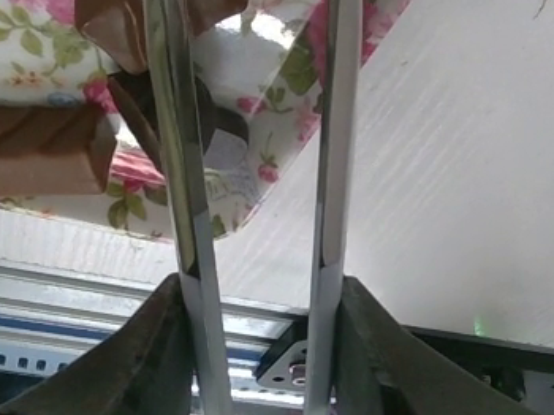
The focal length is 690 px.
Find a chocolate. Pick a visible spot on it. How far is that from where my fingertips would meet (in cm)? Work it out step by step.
Where the fingertips would meet: pixel (265, 281), depth ≈ 14.9 cm
Chocolate: pixel (40, 149), depth ≈ 17.2 cm
Forward = object depth - fingertip depth = 17.2 - 14.9 = 2.3 cm
Right of the fingertips ≈ -5.7 cm
Down from the fingertips ≈ -3.0 cm
Distance = sqrt(forward^2 + right^2 + down^2) = sqrt(2.3^2 + (-5.7)^2 + (-3.0)^2) = 6.8 cm
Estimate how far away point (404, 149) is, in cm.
20.1
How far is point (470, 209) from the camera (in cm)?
22.7
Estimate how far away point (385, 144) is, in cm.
19.9
